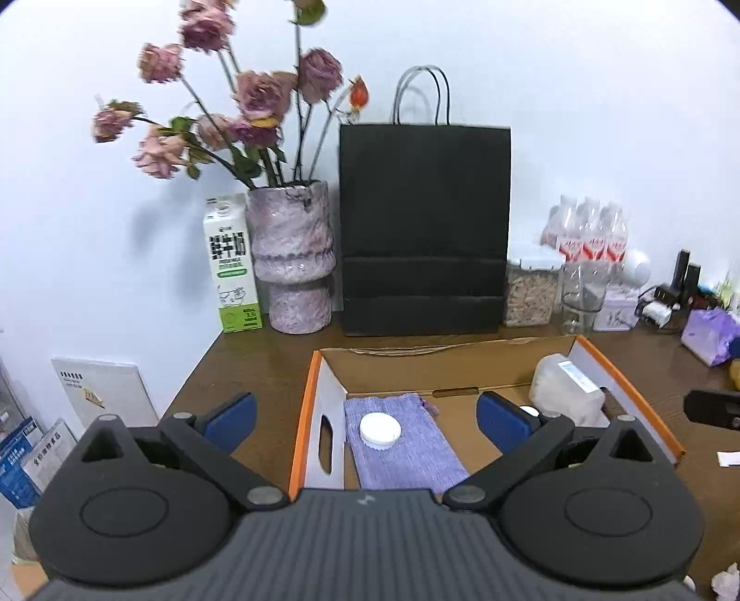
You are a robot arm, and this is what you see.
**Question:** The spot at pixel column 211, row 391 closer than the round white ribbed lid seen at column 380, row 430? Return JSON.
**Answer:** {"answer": false}

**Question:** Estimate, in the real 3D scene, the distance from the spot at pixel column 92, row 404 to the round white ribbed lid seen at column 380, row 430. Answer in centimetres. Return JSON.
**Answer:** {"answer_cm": 105.2}

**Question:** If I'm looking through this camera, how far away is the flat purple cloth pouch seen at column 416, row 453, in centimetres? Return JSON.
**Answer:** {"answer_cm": 32.0}

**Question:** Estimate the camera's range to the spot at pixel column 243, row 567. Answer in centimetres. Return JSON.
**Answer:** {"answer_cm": 3.9}

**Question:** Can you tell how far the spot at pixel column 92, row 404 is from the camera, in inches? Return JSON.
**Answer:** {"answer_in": 32.6}

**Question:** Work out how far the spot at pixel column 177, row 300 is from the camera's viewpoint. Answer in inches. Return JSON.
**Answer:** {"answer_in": 26.7}

